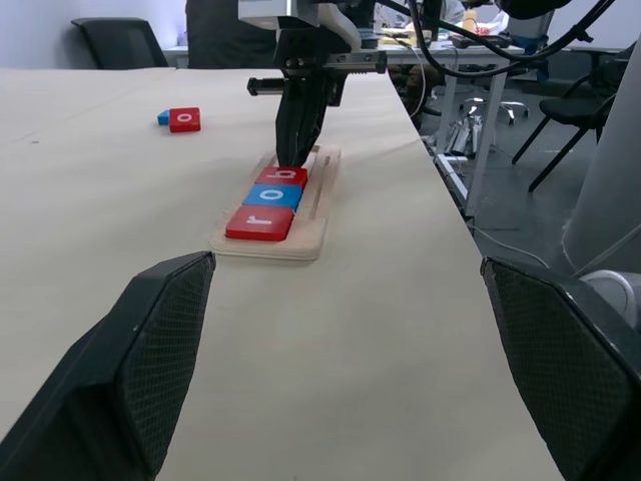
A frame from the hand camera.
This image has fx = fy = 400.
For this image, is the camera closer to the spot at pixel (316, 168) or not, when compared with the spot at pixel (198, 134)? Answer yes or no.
Yes
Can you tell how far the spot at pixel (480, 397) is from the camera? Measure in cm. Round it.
I'd estimate 12 centimetres.
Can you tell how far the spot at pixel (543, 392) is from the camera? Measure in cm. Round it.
The camera is 8 centimetres from the spot at pixel (543, 392).
